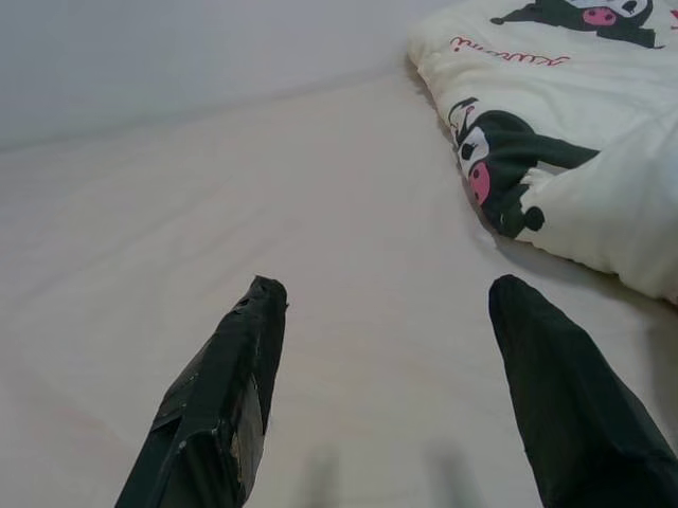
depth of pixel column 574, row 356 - 0.073 m
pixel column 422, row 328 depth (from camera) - 0.306 m
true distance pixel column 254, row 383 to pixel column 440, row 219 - 0.345 m
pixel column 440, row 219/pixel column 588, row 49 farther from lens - pixel column 588, row 49
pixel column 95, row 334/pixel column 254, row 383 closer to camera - pixel column 254, row 383
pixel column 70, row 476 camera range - 0.268 m
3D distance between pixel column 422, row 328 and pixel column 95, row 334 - 0.272 m
